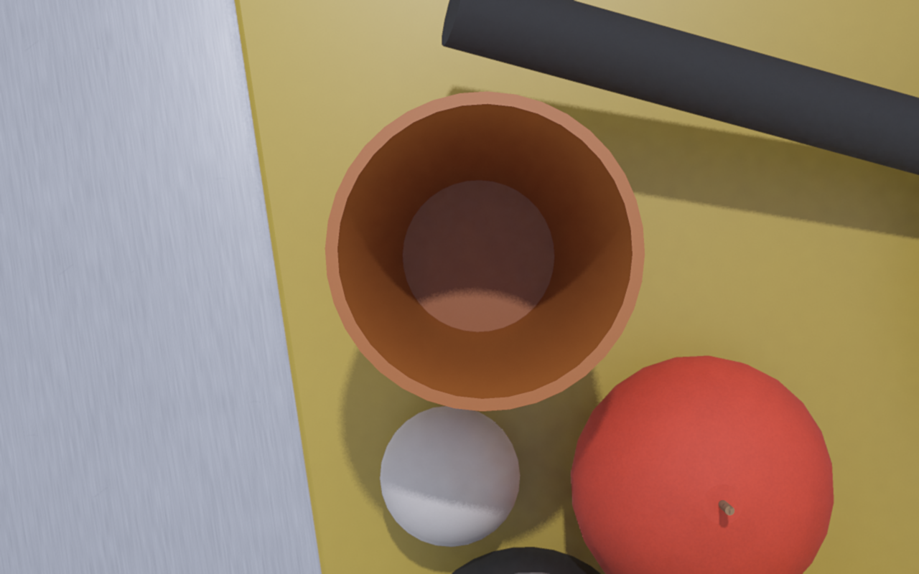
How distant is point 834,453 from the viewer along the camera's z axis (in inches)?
18.21

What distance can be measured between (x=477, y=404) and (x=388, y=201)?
0.259 feet

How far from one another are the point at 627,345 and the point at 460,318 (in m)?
0.054

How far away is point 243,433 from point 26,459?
0.545ft

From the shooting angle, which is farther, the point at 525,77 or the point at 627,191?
the point at 525,77

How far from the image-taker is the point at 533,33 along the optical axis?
1.278 feet

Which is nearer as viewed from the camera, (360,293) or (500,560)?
(360,293)

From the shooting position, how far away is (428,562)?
46.3cm

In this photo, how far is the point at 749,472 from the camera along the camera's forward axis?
393 millimetres

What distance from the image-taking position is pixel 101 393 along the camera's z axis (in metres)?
1.093

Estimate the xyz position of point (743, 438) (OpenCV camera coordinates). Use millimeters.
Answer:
(78, 42, 395)

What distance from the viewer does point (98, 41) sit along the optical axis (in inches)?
42.90

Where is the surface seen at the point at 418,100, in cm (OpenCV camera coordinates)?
(-1.3, -6.0, 46.1)

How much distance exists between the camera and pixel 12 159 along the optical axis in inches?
42.94

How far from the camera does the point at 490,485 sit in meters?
0.423

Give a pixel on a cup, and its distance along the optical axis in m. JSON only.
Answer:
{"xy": [484, 251], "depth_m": 0.458}

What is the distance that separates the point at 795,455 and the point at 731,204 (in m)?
0.097

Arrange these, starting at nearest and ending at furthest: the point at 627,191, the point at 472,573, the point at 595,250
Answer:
the point at 627,191 → the point at 595,250 → the point at 472,573
